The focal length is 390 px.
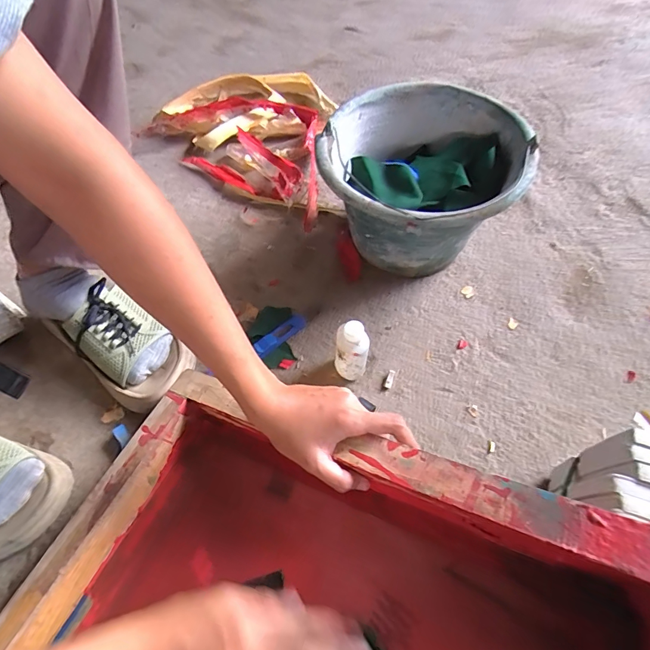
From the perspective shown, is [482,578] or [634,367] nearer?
[482,578]

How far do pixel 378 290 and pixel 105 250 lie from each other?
0.363 meters

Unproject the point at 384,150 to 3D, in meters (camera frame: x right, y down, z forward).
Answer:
(0.084, -0.246, 0.554)

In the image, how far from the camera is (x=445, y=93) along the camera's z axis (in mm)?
522

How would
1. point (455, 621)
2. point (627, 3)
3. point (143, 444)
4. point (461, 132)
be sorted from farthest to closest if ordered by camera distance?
1. point (627, 3)
2. point (461, 132)
3. point (143, 444)
4. point (455, 621)

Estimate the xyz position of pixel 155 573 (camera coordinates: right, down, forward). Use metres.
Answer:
(-0.152, 0.222, 0.351)

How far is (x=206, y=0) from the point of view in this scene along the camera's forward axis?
1.027 m

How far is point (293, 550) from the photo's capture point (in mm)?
319

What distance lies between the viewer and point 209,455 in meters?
0.404

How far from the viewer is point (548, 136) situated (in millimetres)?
712

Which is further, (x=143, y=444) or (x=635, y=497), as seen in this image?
(x=143, y=444)

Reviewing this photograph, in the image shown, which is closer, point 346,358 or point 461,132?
point 346,358

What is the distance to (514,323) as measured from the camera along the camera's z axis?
1.653ft

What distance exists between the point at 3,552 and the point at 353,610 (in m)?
0.326

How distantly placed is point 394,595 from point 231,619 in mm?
116

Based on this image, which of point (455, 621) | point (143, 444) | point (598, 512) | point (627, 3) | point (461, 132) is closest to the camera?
point (598, 512)

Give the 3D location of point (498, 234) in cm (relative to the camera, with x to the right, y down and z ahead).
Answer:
(25.7, -13.4, 58.4)

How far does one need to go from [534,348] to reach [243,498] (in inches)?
14.89

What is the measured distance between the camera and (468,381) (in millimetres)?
462

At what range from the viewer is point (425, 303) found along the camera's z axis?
0.521 metres

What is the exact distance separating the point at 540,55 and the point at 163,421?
3.556ft

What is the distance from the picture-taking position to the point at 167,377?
445 millimetres

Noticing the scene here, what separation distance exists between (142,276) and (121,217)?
39 mm
